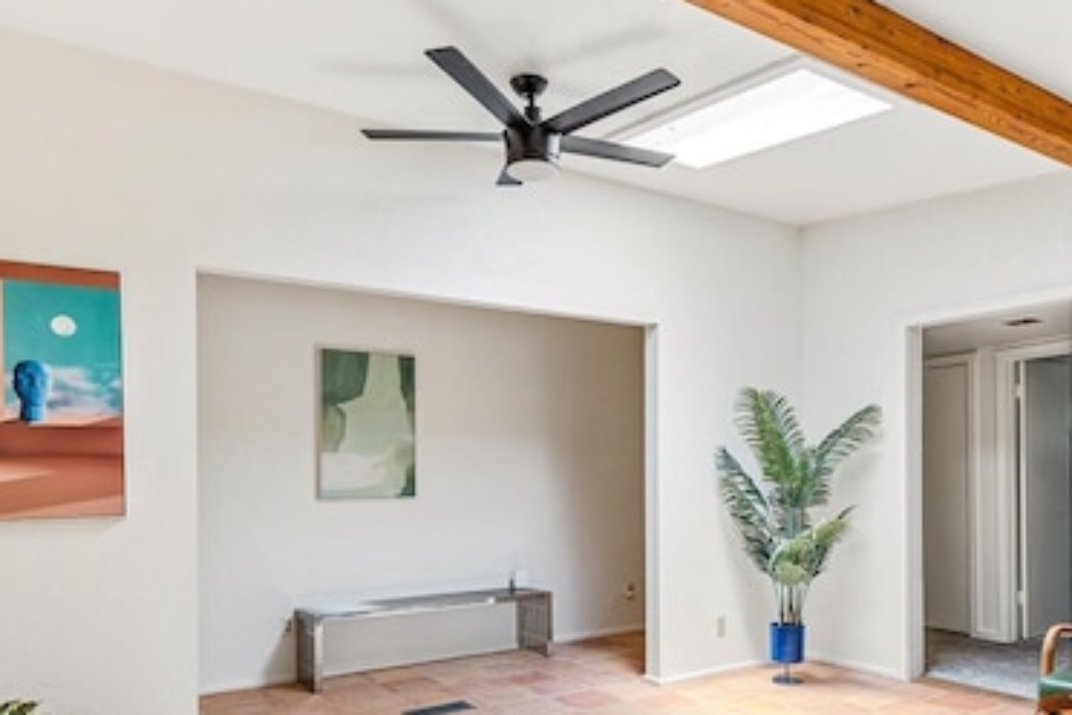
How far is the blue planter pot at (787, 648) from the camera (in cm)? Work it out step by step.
Edges: (787, 621), (785, 684)
Physical size ≈ 40.5 cm
Size in pixels = √((787 − 785)² + (684 − 621)²) = 63 px
Focal length ≈ 860 px
Distance = focal length × physical size ÷ size in pixels = 860 × 40.5 ÷ 63 = 552.9 cm
